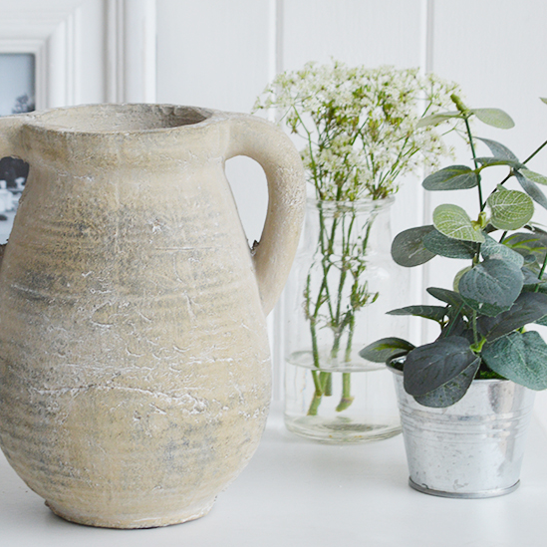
the baby's breath flowers seen at (346, 176) max extent:
24.0 centimeters.
the galvanized metal pot seen at (466, 438) depth:
85.3 centimeters.
the galvanized metal pot seen at (466, 438) physical width:
7.7 centimeters.
the baby's breath flowers seen at (346, 176) measured width:
12.8 centimeters.
the glass jar seen at (342, 324) breadth:
8.5 centimeters.
